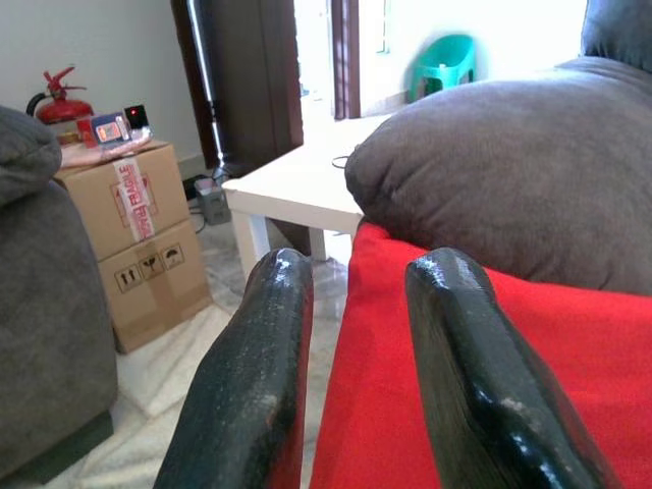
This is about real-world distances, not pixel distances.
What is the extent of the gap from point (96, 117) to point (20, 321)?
1.443 ft

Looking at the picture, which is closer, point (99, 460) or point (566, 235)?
point (566, 235)

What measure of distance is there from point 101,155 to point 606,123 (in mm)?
842

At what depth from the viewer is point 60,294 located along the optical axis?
617 millimetres

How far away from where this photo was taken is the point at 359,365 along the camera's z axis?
32.4 cm

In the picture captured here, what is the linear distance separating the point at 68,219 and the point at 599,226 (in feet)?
2.152

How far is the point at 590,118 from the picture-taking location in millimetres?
385

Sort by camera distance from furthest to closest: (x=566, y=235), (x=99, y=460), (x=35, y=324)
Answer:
(x=99, y=460), (x=35, y=324), (x=566, y=235)

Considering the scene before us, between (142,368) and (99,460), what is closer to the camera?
(99,460)

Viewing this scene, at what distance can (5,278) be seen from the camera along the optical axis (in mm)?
556

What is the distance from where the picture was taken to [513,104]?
0.376 meters

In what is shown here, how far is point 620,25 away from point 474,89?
460mm

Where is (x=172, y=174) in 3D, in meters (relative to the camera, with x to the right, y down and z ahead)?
(-0.353, -0.155, 0.933)

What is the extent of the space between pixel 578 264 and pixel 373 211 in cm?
16.7

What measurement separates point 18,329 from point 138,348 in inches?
15.81

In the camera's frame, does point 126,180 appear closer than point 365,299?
No

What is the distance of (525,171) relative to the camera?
0.307 m

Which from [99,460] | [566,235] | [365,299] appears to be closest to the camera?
[566,235]

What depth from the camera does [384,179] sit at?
355mm

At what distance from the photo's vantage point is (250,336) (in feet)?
0.214

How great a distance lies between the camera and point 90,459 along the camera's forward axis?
755 mm

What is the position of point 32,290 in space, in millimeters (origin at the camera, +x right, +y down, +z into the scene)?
(-423, 68, 584)

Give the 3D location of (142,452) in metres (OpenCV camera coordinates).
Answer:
(-0.347, 0.392, 0.762)
